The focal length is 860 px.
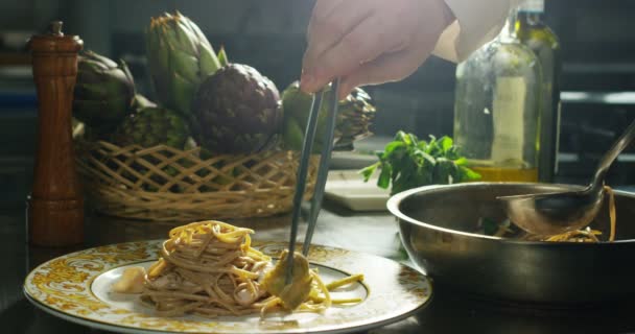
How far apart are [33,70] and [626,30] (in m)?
3.61

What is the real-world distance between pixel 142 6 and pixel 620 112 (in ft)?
8.51

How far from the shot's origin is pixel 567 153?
2.53m

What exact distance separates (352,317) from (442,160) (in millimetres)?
558

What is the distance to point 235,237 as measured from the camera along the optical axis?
0.89 meters

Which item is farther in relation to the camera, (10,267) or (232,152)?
(232,152)

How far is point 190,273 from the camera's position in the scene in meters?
0.84

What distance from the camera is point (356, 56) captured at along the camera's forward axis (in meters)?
0.80

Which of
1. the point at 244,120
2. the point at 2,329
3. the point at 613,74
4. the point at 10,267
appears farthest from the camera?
the point at 613,74

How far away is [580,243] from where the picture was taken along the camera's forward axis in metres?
0.77

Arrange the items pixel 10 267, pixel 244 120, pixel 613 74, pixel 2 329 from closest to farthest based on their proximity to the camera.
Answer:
pixel 2 329 < pixel 10 267 < pixel 244 120 < pixel 613 74

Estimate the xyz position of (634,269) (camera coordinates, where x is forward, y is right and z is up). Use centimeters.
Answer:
(78, 29, -9)

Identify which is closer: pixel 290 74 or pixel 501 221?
pixel 501 221

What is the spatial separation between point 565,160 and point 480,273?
1565 mm

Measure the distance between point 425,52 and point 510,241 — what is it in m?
0.27

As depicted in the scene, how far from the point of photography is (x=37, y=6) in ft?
17.9

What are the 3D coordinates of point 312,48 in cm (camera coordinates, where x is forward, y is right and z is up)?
(80, 0, 11)

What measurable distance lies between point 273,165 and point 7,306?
0.50 meters

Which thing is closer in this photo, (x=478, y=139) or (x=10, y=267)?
(x=10, y=267)

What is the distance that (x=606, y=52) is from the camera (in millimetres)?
4102

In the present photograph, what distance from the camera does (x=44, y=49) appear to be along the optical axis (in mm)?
1056

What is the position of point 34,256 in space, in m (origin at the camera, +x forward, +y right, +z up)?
(1.04, -0.34, -0.11)

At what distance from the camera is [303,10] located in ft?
14.1
